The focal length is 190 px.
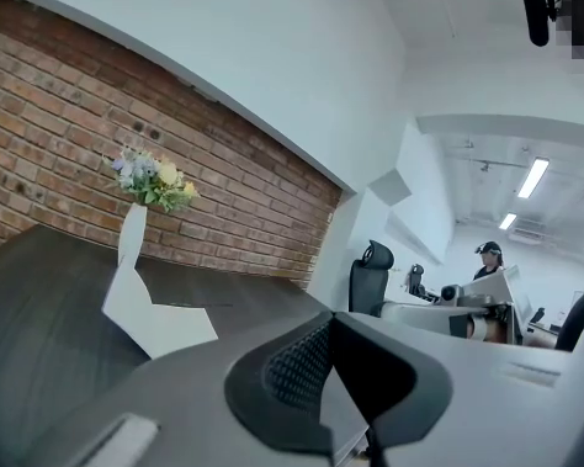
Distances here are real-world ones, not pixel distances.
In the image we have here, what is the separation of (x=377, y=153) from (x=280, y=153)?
62.6cm

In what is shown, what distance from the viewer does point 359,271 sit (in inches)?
37.74

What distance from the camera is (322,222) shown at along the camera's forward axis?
1.177 metres

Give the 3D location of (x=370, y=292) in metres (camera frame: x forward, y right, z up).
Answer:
(1.024, 0.460, -0.365)

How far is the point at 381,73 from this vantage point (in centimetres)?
95.1

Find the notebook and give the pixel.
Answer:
(152,314)

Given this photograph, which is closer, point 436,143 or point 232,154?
point 232,154

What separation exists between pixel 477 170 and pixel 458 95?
2.250 meters

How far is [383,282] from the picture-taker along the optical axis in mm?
1148

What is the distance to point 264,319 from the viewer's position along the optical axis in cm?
58.2

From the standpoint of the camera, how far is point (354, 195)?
112.5 cm

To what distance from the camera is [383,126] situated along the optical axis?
1027 millimetres

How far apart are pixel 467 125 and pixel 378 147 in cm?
66.4

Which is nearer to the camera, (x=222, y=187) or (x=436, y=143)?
(x=222, y=187)

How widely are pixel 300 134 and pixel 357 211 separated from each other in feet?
1.876

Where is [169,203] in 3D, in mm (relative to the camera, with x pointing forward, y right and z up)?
(546, -384, 87)

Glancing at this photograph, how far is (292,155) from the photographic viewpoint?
36.73 inches

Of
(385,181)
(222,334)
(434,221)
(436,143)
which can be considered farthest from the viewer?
(434,221)
